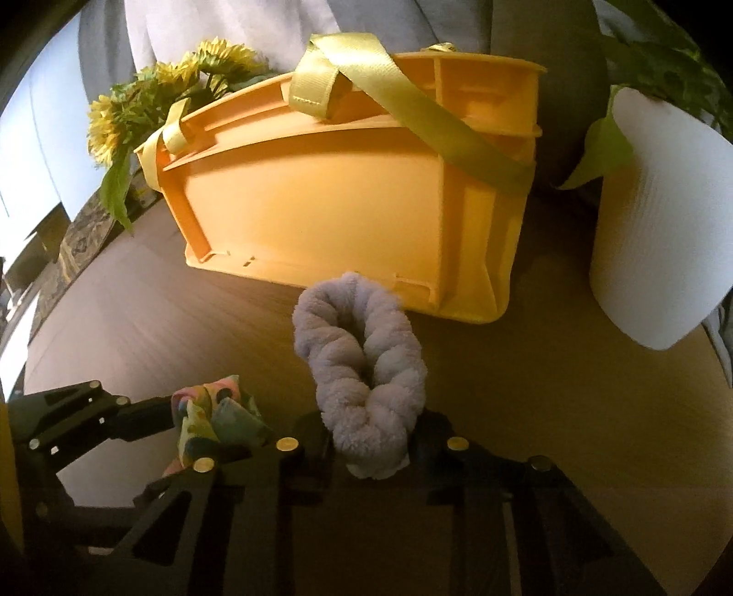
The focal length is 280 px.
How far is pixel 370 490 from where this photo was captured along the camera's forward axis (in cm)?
11.0

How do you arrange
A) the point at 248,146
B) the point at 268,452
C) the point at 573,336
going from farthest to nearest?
the point at 573,336 > the point at 248,146 > the point at 268,452

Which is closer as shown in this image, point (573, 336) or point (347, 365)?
point (347, 365)

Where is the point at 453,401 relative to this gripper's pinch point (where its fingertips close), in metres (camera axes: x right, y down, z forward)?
(0.041, 0.007, 0.006)

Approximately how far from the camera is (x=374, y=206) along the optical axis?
0.14 m

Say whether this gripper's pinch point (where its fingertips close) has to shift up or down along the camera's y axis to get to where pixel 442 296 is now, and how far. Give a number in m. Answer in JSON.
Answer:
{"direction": "up", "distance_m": 0.047}

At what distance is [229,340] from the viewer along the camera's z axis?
17.9 centimetres

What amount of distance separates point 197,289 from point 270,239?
0.337 feet

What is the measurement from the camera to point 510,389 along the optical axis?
0.439 ft

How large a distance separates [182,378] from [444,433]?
0.566ft

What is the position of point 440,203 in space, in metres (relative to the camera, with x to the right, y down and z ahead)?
(0.029, -0.047, 0.109)

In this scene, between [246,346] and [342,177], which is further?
[246,346]

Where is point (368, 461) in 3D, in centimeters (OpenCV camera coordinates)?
(-0.1, 4.8, 8.3)

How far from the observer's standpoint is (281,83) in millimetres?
87

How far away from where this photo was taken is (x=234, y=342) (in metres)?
0.18

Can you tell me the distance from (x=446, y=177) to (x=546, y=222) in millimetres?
206

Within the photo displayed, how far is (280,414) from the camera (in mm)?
140

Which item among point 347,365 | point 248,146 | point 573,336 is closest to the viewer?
point 347,365

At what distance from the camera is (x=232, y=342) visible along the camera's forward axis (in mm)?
177

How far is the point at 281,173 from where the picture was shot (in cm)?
13.6

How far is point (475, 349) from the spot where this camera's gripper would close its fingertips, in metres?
0.07

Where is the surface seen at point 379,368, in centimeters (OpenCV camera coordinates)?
(0.3, 1.9, 9.9)

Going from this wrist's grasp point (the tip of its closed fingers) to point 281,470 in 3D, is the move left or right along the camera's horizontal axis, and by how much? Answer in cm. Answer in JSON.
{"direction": "left", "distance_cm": 2.6}

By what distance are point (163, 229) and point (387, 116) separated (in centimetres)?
45.3

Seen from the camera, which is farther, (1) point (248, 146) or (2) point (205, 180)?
(2) point (205, 180)

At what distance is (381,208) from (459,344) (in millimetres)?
87

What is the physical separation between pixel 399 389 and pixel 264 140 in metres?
0.13
